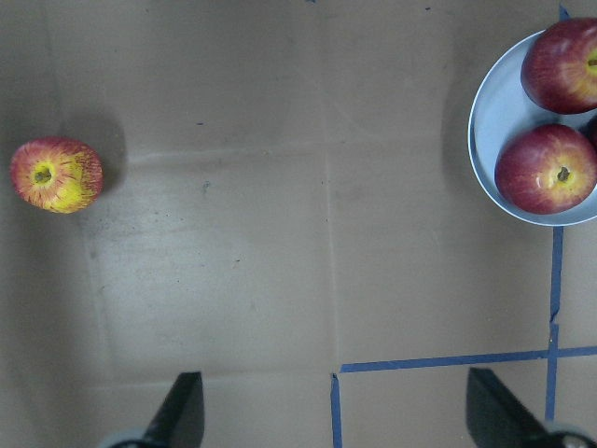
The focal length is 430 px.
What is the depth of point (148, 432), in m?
0.112
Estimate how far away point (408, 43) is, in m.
0.409
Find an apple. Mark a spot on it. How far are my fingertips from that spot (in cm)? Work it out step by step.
Where the fingertips would meet: pixel (332, 381), depth ≈ 16.0 cm
Apple: pixel (57, 176), depth ≈ 37.3 cm
Ahead = object depth - fingertip depth = 37.3 - 16.0 = 21.3 cm
Right of the fingertips ≈ -22.2 cm
Down from the fingertips ≈ -10.0 cm
Total distance = √(ahead² + right² + down²) = √(21.3² + (-22.2)² + (-10.0)²) = 32.4 cm
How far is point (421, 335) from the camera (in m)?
0.463
